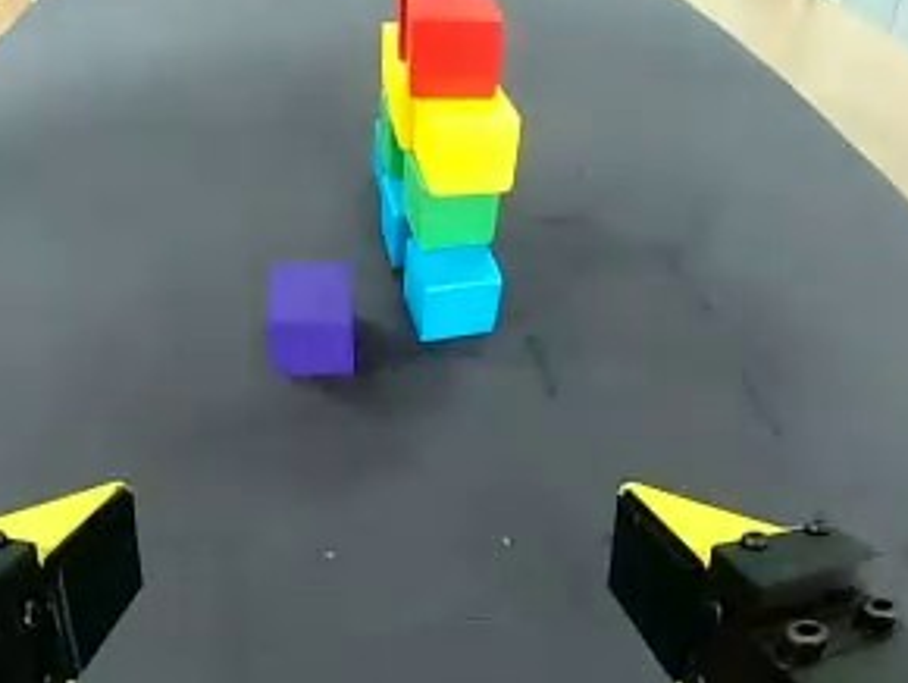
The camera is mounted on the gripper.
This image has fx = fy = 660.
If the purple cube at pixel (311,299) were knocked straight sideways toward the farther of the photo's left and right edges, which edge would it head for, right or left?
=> Right.
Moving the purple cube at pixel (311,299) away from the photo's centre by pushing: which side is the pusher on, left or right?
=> Right.
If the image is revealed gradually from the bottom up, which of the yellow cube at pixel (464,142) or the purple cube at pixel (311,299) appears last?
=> The yellow cube.
